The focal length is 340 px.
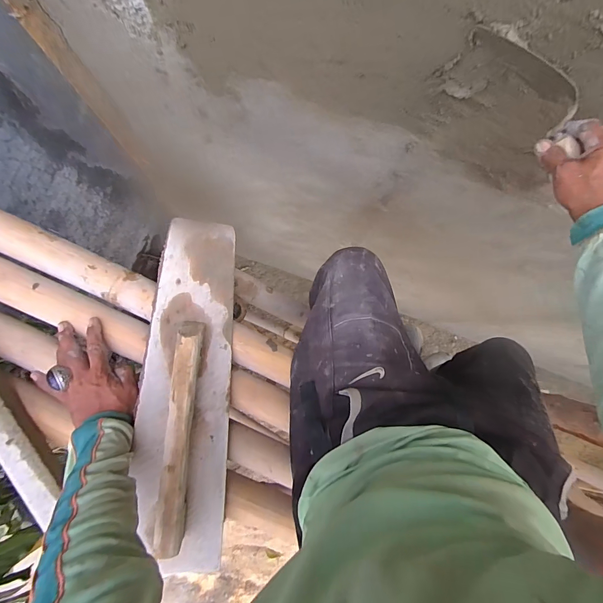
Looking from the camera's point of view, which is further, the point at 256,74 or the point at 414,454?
the point at 256,74

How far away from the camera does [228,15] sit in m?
0.568

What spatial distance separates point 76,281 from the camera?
1.833ft

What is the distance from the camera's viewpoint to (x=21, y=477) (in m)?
0.490

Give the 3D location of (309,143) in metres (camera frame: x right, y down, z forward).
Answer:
(0.022, -0.411, 0.897)

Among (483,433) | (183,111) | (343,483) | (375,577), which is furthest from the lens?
(183,111)

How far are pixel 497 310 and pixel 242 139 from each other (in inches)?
63.75

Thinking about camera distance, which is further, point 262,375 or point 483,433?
point 262,375

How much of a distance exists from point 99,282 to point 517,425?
69.9cm

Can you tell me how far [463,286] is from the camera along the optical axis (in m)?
2.006

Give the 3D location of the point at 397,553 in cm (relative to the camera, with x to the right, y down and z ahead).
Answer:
(7.9, 20.8, 28.4)

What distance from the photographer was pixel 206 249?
0.586 meters

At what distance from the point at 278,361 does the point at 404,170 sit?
0.564 m

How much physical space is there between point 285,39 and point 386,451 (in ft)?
2.165

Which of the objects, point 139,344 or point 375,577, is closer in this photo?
point 375,577

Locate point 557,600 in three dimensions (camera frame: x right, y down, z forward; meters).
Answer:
(0.160, 0.186, 0.214)

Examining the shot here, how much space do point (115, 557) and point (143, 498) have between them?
0.198m

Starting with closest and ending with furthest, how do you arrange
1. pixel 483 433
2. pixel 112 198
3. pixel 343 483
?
pixel 343 483 < pixel 483 433 < pixel 112 198

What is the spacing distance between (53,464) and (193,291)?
33.0 centimetres

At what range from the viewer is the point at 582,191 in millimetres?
417

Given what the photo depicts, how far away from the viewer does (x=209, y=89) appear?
0.804 m

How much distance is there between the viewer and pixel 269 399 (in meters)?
0.589

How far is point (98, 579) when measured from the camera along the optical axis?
31.5cm
